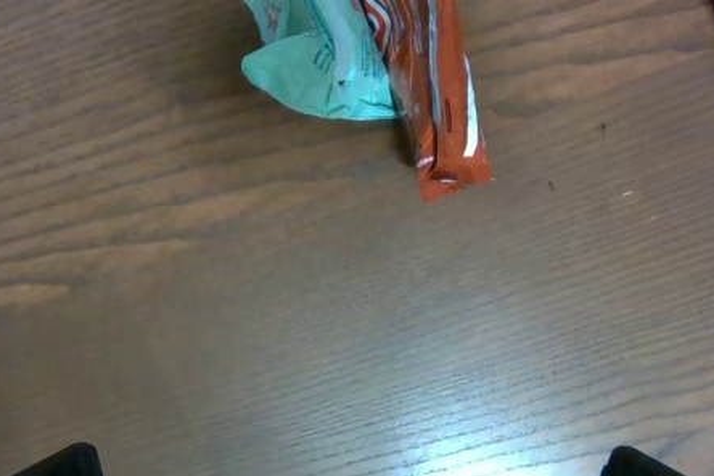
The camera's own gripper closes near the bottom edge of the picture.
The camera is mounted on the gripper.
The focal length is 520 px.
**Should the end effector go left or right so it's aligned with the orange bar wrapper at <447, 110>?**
right

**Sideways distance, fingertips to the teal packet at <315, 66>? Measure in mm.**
left: 12 mm

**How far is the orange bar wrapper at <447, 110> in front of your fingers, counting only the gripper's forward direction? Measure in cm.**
about 17.0 cm

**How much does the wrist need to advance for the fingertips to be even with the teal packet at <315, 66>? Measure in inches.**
about 6.8 in

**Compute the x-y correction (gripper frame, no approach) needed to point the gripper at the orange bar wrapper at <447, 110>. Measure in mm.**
right: 45 mm and up: 42 mm

